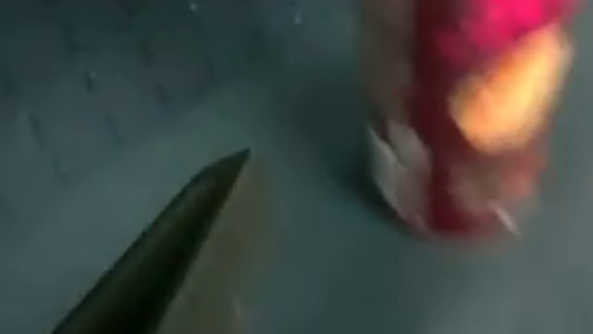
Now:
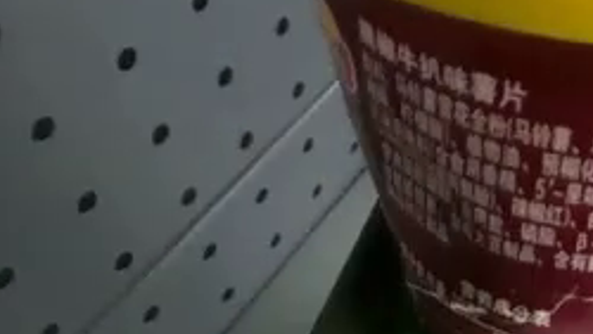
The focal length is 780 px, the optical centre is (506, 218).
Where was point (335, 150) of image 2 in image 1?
out of view
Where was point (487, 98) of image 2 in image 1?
out of view
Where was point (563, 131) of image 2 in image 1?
out of view
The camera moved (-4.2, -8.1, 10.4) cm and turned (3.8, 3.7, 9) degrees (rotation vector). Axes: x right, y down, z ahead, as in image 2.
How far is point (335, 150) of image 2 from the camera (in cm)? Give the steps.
In image 1: out of view, so can't triangulate
Depth by eye ≈ 26.7 cm
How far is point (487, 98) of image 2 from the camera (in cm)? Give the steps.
In image 1: out of view, so can't triangulate
Depth by eye ≈ 5.3 cm
